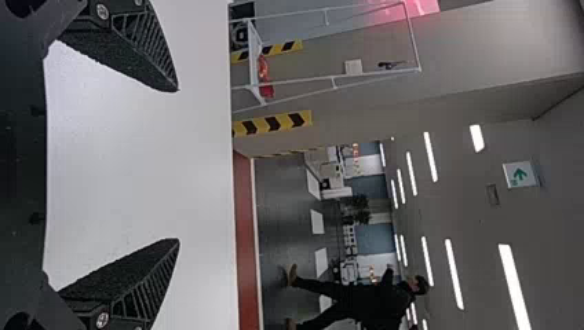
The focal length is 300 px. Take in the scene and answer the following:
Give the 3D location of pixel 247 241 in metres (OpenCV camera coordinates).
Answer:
(-0.475, 0.750, 2.881)

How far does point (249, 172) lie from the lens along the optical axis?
10.625 feet

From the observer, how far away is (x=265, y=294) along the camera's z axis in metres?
3.17

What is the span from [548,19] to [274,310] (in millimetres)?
3574

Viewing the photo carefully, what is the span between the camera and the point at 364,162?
10539 millimetres

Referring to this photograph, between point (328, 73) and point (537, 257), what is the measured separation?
8.889ft

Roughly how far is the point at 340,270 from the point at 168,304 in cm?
940.5

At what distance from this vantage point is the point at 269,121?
234.6cm

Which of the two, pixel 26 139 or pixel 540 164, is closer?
pixel 26 139

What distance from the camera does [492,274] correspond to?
398.8 centimetres

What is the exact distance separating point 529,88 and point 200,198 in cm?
244.9

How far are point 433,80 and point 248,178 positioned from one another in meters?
1.98

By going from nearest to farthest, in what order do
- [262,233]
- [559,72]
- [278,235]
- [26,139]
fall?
[26,139], [559,72], [262,233], [278,235]

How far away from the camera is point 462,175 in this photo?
4.68 metres

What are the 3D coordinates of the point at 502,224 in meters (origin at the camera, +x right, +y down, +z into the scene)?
(2.447, 0.729, 3.528)

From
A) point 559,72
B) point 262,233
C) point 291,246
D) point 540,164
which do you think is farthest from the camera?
point 291,246

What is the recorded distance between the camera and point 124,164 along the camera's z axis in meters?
0.34

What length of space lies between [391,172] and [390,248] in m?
2.88

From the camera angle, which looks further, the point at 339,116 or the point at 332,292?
the point at 332,292

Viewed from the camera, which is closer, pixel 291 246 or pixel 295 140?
pixel 295 140

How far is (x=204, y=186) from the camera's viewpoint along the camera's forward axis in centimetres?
51.5

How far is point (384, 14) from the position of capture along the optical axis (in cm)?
249.7

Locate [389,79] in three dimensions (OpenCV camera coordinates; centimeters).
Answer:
(67.4, -61.8, 217.2)
